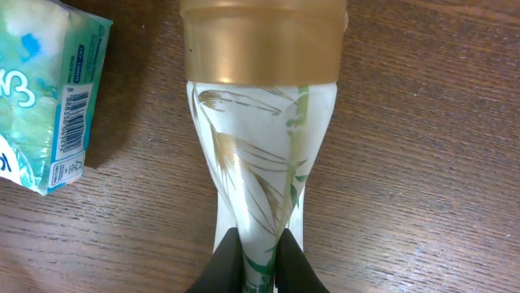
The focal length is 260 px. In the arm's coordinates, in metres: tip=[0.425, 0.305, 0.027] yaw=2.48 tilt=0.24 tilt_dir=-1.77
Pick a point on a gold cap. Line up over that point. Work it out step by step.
Gold cap: at (261, 41)
Where the gripper would land: (257, 242)
Gap right in the image ≈ 0.002 m
Gap up in the image ≈ 0.067 m
Image right, in the arm's axes = (cos(yaw), sin(yaw)) = (cos(2.48), sin(2.48)) = (-0.789, 0.614)
Image up, in the arm's axes = (-sin(yaw), cos(yaw)) = (-0.614, -0.789)
Move = gap right × image right + gap up × image up = 0.002 × (-0.789, 0.614) + 0.067 × (-0.614, -0.789) = (-0.043, -0.052) m
Goal = tip + move = (0.425, 0.305) + (-0.043, -0.052) = (0.382, 0.253) m
Length of the move = √((-0.043)² + (-0.052)²) = 0.067 m
Lined up to begin with (within 0.02 m)? 0.067 ≥ 0.02, so no
